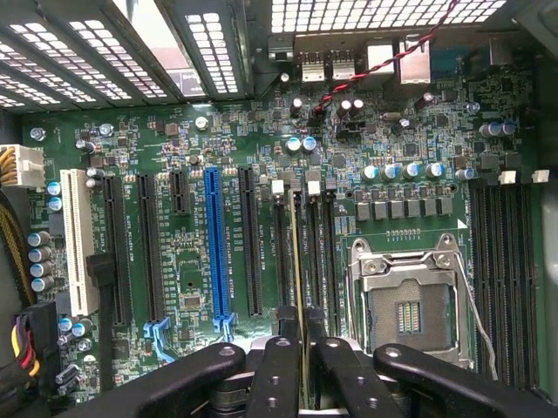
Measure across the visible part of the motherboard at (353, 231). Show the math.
True span ~ 30.9 cm
Edges: (50, 256), (537, 216)
Span in pixels = sqrt((537 - 50)**2 + (256 - 216)**2) = 489 px
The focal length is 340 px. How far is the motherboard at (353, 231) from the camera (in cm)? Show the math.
Distance from the camera = focal length * true span / span in pixels = 340 * 30.9 / 489 = 21.5 cm
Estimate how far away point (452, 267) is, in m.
0.212
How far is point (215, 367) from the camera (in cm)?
9.3
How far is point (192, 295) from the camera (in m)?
0.214
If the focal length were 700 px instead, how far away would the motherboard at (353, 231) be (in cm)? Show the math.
Distance from the camera = focal length * true span / span in pixels = 700 * 30.9 / 489 = 44.2 cm
